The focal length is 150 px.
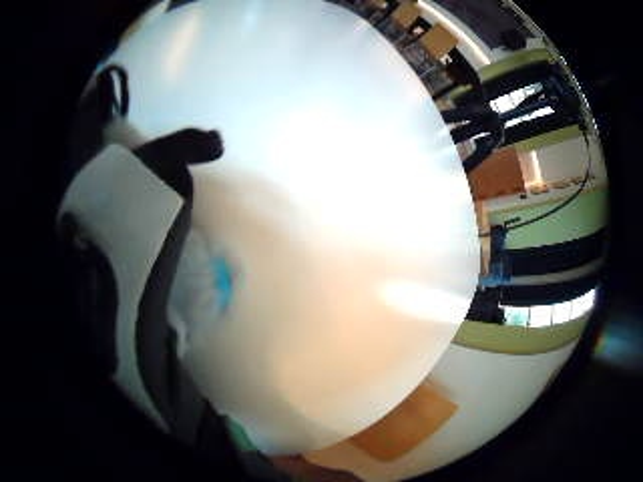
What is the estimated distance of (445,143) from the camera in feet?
0.500

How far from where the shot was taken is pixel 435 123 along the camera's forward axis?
0.487 feet

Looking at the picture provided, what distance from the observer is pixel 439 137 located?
0.476 feet

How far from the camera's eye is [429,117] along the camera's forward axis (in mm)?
142
